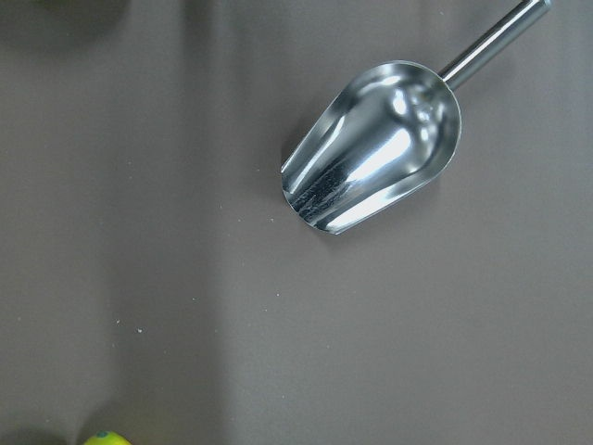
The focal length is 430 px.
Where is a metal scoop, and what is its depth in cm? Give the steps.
Pixel: (375, 149)
Endpoints: (392, 61), (453, 154)
Span in the image = √((453 - 392)² + (154 - 61)²) = 111 px
Actual span ≈ 8.3 cm
Depth = focal length × actual span / span in the image = 430 × 8.3 / 111 = 32.2 cm
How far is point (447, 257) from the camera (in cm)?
36.8
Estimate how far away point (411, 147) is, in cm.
34.2
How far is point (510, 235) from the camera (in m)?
0.37
